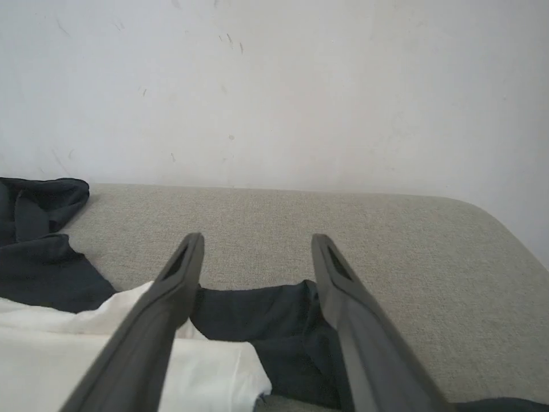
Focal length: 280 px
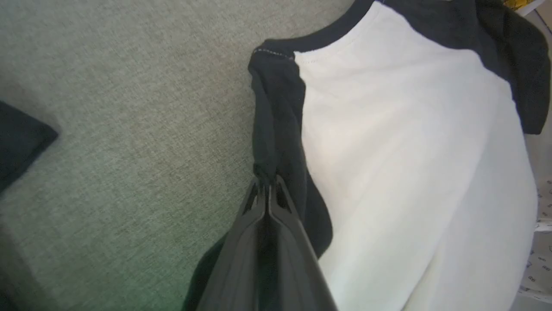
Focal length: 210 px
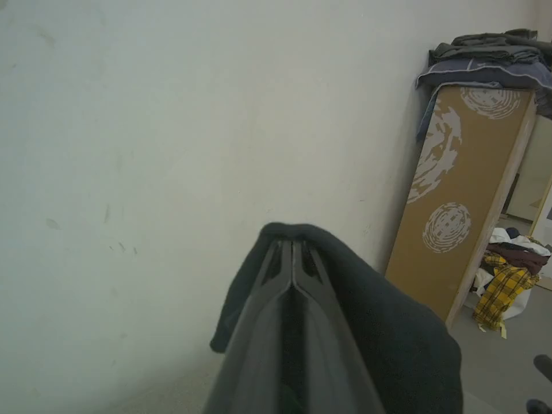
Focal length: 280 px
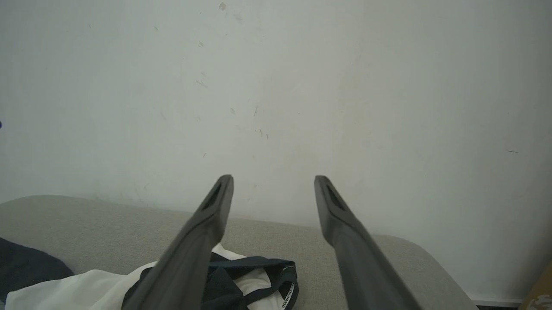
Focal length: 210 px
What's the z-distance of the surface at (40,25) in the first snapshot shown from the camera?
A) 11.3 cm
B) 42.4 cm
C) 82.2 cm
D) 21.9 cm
B
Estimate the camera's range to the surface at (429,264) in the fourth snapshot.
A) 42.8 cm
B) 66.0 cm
A
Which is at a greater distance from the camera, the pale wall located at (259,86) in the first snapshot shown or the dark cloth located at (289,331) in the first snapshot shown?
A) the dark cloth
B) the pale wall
B
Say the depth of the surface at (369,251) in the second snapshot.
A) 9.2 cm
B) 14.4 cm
B
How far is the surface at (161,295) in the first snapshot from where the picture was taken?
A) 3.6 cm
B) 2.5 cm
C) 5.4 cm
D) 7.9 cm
D
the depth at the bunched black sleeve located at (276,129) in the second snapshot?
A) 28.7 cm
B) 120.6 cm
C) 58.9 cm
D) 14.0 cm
D
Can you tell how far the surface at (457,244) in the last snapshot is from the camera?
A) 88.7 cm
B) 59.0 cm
B
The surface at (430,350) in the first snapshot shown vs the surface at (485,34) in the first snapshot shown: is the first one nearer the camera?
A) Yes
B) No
A
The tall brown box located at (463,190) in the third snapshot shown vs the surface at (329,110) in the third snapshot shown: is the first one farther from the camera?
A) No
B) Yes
B
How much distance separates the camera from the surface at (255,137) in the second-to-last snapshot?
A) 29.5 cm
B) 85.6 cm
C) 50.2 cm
C
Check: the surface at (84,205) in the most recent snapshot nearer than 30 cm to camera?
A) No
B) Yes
A
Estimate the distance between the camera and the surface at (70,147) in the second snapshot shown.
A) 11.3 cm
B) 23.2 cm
A
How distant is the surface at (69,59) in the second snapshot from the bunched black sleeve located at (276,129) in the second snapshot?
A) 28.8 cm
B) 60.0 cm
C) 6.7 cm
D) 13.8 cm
D
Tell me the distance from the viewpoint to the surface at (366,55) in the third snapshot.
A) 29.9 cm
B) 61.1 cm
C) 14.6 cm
B
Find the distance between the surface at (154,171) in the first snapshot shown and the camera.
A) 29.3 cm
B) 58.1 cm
B
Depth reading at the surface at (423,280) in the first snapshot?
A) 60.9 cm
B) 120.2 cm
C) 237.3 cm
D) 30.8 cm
D
